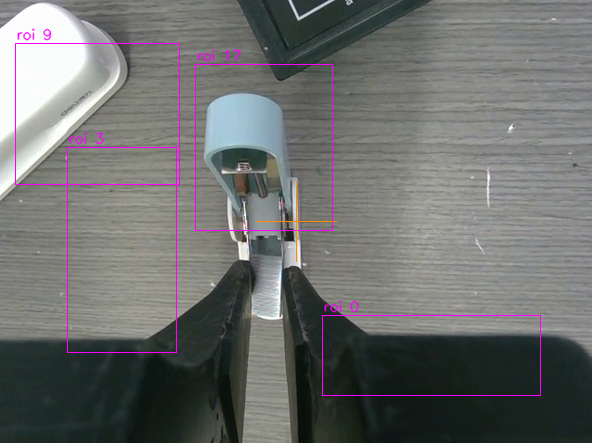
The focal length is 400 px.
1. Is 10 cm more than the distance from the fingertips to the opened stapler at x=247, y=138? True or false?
true
